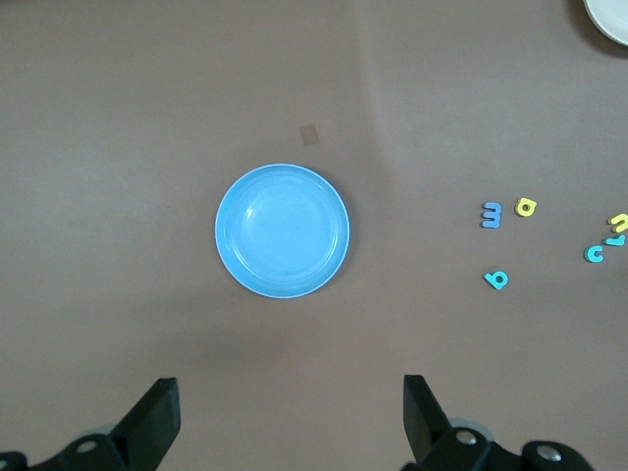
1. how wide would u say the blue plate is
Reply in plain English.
The blue plate has a width of 196 millimetres.
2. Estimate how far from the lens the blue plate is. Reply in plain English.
The depth of the blue plate is 570 millimetres.
